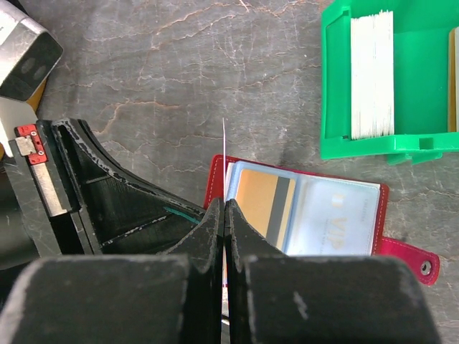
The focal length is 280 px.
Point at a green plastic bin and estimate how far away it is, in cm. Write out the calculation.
Location: (331, 79)
Edge pixels: (321, 82), (448, 82)
Apparent span = 448 - 321 = 127 px
Actual span: about 10.1 cm
Distance = focal length * actual span / apparent span = 280 * 10.1 / 127 = 22.3 cm
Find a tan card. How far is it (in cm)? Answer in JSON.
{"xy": [258, 201], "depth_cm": 22.0}
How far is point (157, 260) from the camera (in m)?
0.04
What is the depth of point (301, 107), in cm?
25.4
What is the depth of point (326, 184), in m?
0.24
